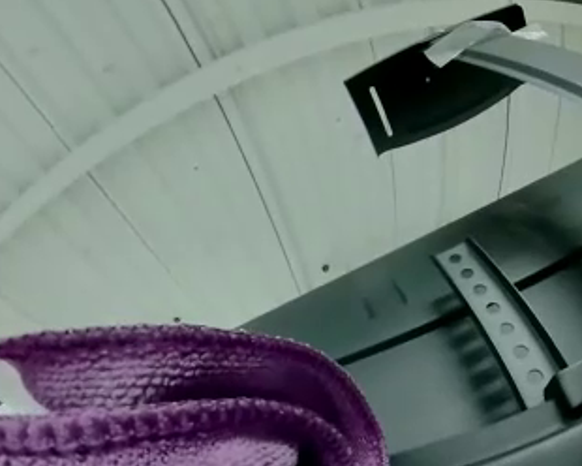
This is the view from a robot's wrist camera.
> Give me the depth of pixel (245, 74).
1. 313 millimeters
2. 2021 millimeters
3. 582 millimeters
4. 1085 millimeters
4.
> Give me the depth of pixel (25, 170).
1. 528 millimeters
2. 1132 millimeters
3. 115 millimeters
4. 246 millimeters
2.
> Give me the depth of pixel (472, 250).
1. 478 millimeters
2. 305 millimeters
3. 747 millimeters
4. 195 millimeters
4.
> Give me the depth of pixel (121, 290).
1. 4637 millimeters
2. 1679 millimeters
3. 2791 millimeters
2.
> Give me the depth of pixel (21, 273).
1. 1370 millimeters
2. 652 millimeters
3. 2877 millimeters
1.
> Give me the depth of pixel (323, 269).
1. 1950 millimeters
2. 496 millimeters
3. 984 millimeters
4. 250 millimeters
1.
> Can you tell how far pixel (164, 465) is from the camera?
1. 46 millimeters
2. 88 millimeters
1.
